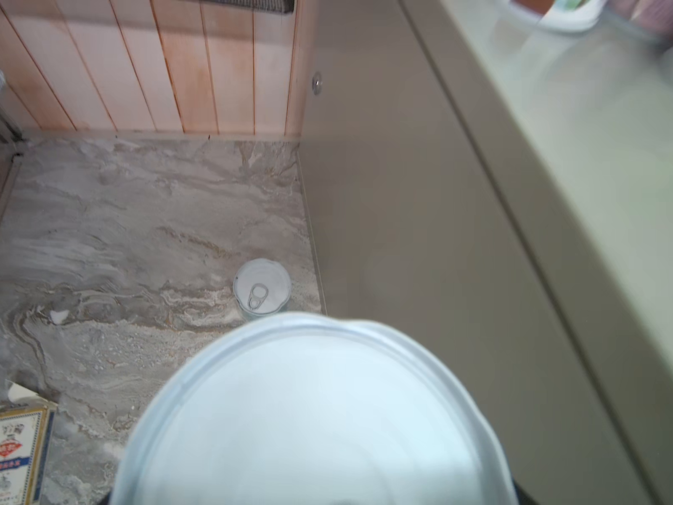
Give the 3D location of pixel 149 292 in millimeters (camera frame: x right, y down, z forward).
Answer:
(-266, 54, 379)

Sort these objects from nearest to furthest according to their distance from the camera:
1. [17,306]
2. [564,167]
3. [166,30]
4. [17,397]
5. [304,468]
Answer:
[304,468], [564,167], [17,397], [17,306], [166,30]

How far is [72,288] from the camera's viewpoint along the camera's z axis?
355 millimetres

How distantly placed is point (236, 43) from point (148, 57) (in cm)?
13.9

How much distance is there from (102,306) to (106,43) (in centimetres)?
36.4

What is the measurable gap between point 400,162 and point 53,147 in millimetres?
587

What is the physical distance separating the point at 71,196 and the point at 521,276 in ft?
1.90

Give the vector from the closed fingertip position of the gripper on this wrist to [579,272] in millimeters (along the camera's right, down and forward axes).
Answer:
(87, -47, 6)

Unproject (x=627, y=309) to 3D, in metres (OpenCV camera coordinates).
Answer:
(0.083, 0.015, 0.088)

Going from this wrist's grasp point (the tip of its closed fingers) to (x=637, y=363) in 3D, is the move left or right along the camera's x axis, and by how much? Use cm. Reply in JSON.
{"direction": "right", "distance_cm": 9.3}

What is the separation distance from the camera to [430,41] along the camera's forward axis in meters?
0.16

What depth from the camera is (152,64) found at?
438mm

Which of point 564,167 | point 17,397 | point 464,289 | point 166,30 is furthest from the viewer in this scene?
point 166,30

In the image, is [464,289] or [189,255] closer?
[464,289]

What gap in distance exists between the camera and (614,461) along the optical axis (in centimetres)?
9.3

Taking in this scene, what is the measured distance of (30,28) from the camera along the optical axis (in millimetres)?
364

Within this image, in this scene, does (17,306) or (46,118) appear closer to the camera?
(17,306)

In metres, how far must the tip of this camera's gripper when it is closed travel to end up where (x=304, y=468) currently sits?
0.02

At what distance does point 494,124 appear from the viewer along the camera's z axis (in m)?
0.12

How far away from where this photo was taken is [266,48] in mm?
462

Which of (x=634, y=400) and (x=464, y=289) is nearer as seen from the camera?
(x=634, y=400)

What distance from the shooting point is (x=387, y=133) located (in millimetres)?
212

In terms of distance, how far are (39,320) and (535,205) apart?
0.52 meters

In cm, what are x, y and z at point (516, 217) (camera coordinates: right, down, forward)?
(6.9, -1.3, 11.8)

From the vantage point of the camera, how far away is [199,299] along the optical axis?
1.286ft

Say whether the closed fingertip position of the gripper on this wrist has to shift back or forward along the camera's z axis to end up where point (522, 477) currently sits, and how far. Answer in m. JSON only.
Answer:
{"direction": "forward", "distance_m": 0.032}

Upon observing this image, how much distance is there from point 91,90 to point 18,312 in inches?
13.59
